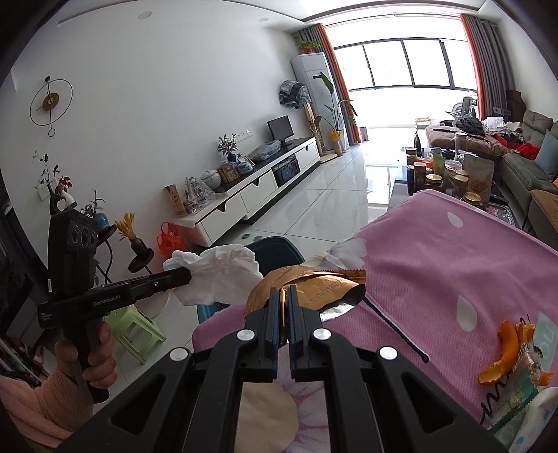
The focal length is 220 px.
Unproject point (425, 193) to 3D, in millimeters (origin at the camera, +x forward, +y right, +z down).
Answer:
(301, 247, -82)

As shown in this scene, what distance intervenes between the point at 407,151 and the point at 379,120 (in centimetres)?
350.4

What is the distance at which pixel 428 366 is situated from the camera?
0.398ft

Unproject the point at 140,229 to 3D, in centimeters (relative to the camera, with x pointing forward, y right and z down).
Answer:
(140.6, -110.0, -9.7)

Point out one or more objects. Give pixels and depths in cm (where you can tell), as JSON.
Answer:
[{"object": "green wrapper", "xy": [516, 393]}, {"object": "green stool", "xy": [135, 331], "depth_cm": 121.2}, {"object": "TV cabinet", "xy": [258, 199], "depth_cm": 191.5}, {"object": "gold-brown snack wrapper", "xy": [314, 289], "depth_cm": 12.9}, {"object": "tissue", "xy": [223, 275], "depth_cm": 22.7}, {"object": "pink flowered tablecloth", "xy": [453, 264], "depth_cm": 18.2}]

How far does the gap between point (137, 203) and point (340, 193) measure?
5.842 feet

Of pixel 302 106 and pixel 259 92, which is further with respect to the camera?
pixel 302 106

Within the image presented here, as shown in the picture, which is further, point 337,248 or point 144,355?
point 144,355

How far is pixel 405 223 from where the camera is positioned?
26.0 centimetres

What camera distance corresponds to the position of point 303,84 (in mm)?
2352

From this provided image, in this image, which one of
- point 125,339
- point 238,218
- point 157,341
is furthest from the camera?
point 238,218

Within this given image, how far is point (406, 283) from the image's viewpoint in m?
0.192

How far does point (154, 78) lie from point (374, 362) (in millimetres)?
2146

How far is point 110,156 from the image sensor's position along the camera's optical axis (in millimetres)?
1117

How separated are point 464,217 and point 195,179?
70.09 inches

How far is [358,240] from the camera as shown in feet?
0.846

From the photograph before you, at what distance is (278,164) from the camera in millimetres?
2055

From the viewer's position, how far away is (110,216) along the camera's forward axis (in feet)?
3.958
